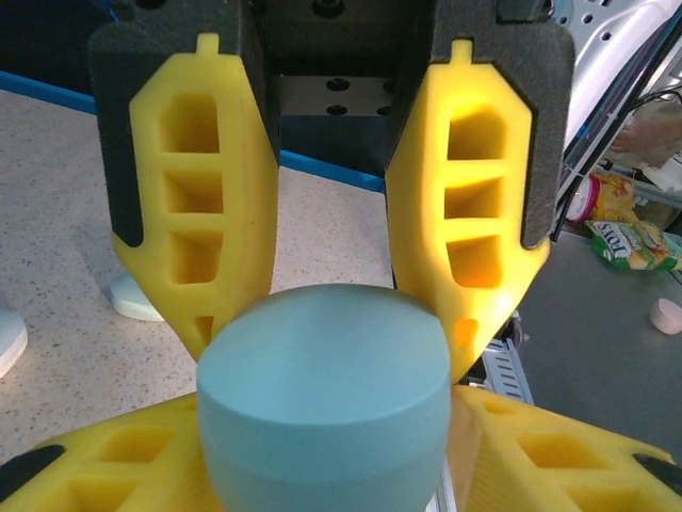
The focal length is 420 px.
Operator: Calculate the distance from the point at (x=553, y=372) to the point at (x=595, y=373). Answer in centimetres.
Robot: About 6.1 centimetres apart.
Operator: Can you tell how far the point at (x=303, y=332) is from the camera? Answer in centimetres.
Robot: That's 7.2 centimetres.
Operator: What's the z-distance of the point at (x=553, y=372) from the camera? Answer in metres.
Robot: 0.457 metres from the camera.
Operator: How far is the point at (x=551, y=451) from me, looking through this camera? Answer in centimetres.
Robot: Estimated at 6.6 centimetres.
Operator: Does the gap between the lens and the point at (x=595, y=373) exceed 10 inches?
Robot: Yes
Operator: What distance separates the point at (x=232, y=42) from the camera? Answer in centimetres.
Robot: Roughly 6.9 centimetres.
